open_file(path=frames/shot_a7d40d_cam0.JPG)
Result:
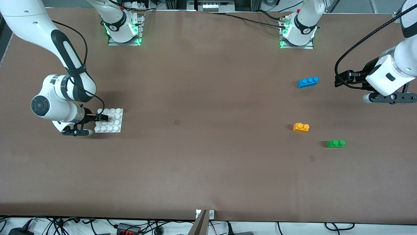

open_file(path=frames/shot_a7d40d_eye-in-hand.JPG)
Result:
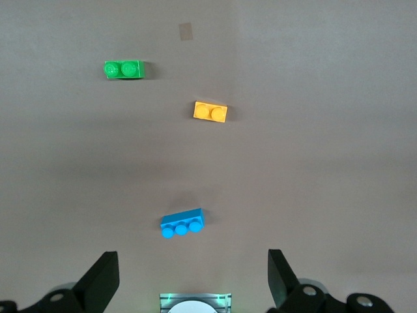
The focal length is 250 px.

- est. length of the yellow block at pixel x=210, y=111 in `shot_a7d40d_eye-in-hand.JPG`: 6.2 cm.
